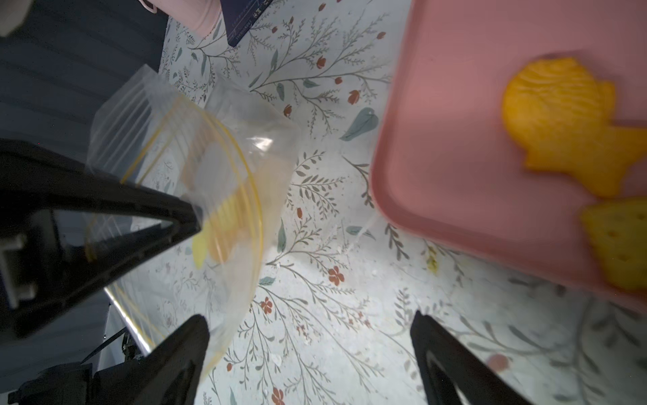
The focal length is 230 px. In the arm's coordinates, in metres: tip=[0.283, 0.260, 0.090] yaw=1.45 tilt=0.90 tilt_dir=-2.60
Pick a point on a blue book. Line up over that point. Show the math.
Blue book: at (243, 19)
Spot straight below the gripper: (382, 299)
Offset right in the image ≈ -0.154 m
Offset up in the image ≈ 0.294 m
Image right, in the arm's axes = (cos(yaw), sin(yaw)) = (cos(1.45), sin(1.45)) = (0.121, 0.993)
Image up, in the arm's axes = (-sin(yaw), cos(yaw)) = (-0.993, 0.121)
Move = offset right * image right + offset up * image up = -0.154 * (0.121, 0.993) + 0.294 * (-0.993, 0.121) = (-0.311, -0.117) m
New position = tip + move = (0.283, 0.260) + (-0.311, -0.117) = (-0.028, 0.143) m
Distance to move = sqrt((-0.311)^2 + (-0.117)^2) = 0.332 m
Lined up before the move (within 0.02 m)? 0.332 >= 0.02, so no
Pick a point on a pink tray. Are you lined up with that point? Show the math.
Pink tray: at (452, 187)
Spot straight below the gripper: (382, 299)
Offset right in the image ≈ 0.048 m
Offset up in the image ≈ 0.064 m
Image right, in the arm's axes = (cos(yaw), sin(yaw)) = (cos(1.45), sin(1.45)) = (0.121, 0.993)
Image up, in the arm's axes = (-sin(yaw), cos(yaw)) = (-0.993, 0.121)
Move = offset right * image right + offset up * image up = 0.048 * (0.121, 0.993) + 0.064 * (-0.993, 0.121) = (-0.058, 0.055) m
New position = tip + move = (0.283, 0.260) + (-0.058, 0.055) = (0.225, 0.315) m
Distance to move = sqrt((-0.058)^2 + 0.055^2) = 0.080 m
Lined up (within 0.02 m)? 0.080 >= 0.02, so no
